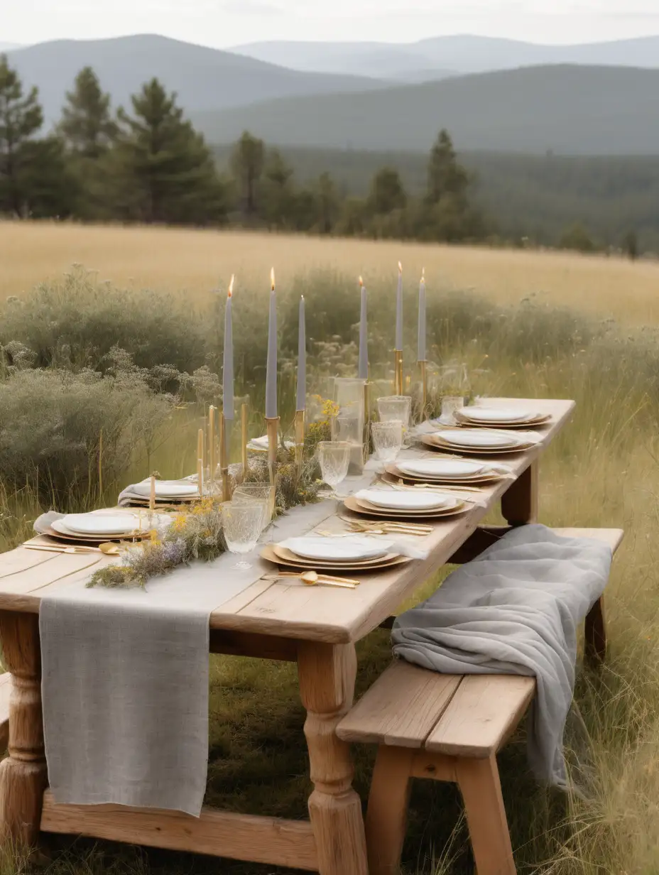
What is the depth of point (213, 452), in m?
2.43
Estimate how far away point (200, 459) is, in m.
2.38
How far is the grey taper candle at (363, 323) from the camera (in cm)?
297.9
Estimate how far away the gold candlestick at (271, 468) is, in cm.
249.8
